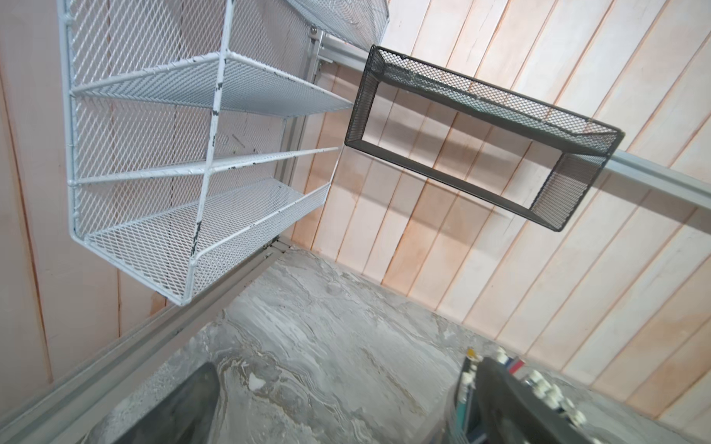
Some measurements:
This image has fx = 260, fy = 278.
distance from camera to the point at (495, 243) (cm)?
Estimated at 52 centimeters.
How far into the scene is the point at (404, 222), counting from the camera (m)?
0.54 meters.
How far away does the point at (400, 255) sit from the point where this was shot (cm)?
About 56 centimeters.
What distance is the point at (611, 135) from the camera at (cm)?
It's about 31 centimeters away.
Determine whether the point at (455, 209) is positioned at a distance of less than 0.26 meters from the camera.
no
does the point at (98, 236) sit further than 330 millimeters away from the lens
no
